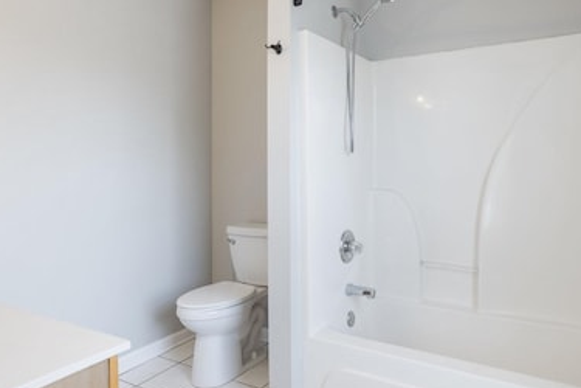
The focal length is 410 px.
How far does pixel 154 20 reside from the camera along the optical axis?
2.49 meters

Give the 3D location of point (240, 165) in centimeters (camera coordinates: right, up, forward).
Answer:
(-34, 20, 281)

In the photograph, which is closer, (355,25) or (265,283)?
(355,25)

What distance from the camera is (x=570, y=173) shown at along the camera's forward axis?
186 centimetres

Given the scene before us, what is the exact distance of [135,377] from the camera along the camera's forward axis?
92.3 inches

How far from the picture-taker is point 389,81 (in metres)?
2.30

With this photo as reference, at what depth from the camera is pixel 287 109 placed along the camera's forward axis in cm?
178

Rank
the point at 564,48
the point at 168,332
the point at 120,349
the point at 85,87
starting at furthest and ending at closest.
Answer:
1. the point at 168,332
2. the point at 85,87
3. the point at 564,48
4. the point at 120,349

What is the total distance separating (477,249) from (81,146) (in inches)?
84.4

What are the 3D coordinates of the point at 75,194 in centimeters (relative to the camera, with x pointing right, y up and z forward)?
(-111, 0, 215)

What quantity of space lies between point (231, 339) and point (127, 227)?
88 cm

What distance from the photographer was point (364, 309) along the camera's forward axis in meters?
2.27

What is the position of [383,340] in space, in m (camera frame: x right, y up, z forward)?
(0.52, -0.81, 2.27)

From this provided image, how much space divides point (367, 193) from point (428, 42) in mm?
915

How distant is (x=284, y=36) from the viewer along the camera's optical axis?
1.78m

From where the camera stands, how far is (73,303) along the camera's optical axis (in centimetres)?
216

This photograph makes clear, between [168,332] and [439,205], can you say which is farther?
[168,332]

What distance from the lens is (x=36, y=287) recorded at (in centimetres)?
200

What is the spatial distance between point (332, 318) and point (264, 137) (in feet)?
4.15

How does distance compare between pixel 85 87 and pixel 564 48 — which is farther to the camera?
pixel 85 87

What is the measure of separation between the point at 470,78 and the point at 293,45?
3.19ft

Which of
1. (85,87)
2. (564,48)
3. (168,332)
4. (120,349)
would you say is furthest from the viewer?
(168,332)

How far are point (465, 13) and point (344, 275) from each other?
1.54 m
